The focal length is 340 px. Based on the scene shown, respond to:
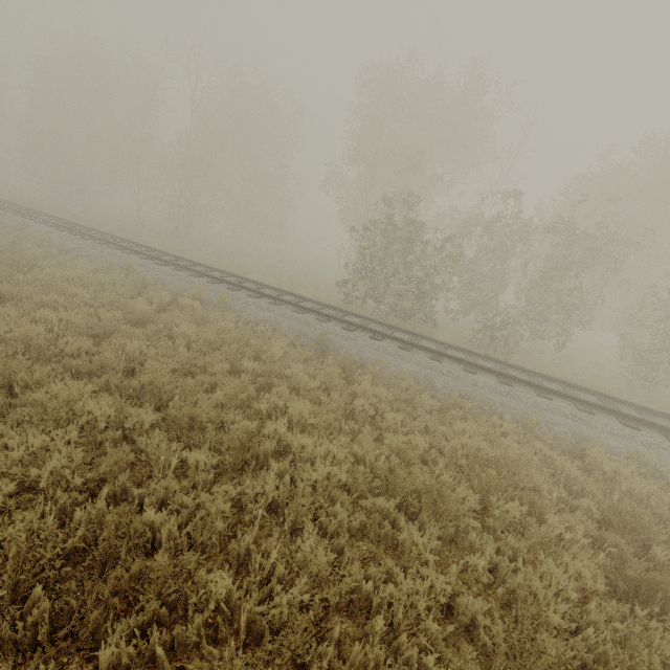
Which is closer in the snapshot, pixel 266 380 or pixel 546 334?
pixel 266 380

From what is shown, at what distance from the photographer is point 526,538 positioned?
15.3ft

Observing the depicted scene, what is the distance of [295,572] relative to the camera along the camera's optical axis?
3283 mm

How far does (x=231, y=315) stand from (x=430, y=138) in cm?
2331

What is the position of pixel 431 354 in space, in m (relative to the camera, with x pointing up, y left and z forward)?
(-0.61, -3.03, 10.48)

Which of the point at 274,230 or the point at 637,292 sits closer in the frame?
the point at 637,292

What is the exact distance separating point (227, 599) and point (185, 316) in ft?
25.8

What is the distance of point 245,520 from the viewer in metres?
3.97

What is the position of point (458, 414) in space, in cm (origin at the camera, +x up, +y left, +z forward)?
(-180, -281, 764)

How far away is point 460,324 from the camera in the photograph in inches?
744

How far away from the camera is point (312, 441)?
5.26 m

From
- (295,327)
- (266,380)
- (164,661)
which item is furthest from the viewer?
(295,327)

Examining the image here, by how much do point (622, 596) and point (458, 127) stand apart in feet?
95.8

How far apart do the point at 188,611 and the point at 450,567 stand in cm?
271

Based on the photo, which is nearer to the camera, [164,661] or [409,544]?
[164,661]

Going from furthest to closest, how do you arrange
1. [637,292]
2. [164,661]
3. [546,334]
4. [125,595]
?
[637,292] → [546,334] → [125,595] → [164,661]

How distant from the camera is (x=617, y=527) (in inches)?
204

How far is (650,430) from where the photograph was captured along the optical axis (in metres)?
8.59

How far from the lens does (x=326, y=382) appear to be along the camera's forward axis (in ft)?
25.6

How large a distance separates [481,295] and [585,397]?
7589 millimetres

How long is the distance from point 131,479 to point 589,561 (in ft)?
19.2

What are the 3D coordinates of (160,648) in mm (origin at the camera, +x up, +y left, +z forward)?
(-2289, 1272, 2445)

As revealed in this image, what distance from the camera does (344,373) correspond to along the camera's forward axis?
8.37 m
